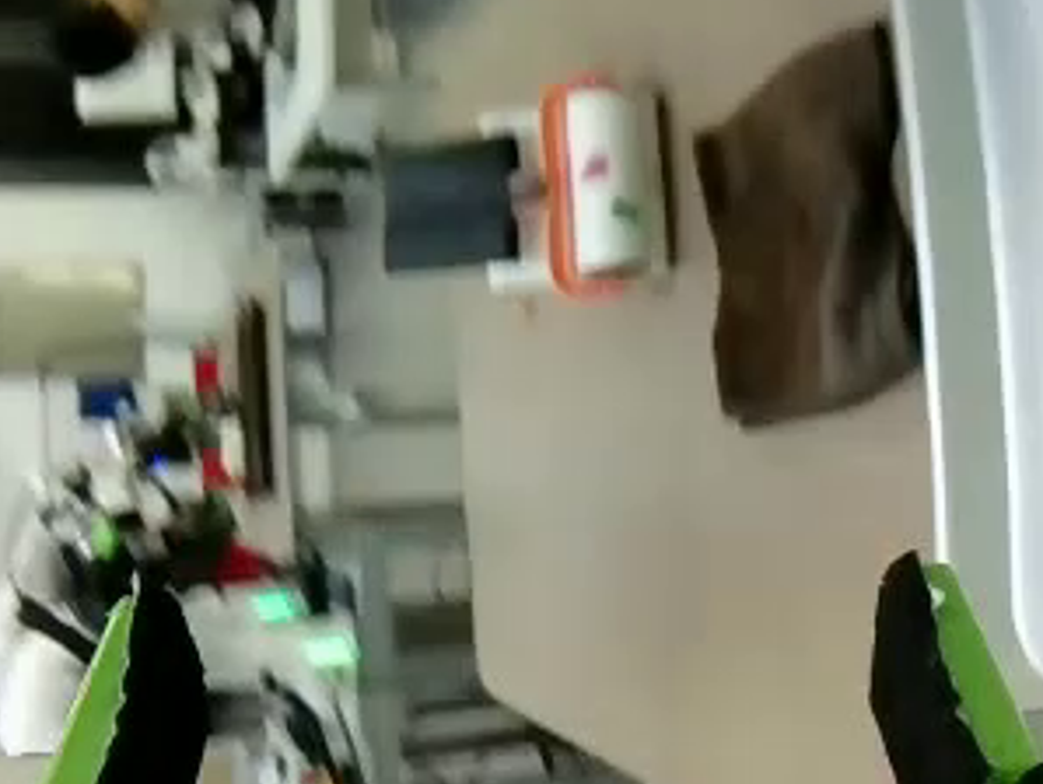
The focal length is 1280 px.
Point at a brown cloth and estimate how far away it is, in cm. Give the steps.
Position in the image: (799, 176)
Edges: (791, 59), (825, 411)
Apparent size = √((825 - 791)² + (411 - 59)²) = 354 px
Actual size ≈ 16.9 cm
Depth = focal length · actual size / apparent size = 1280 · 16.9 / 354 = 61.1 cm
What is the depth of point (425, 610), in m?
2.595
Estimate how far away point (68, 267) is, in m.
5.691
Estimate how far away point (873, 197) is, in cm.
53.7
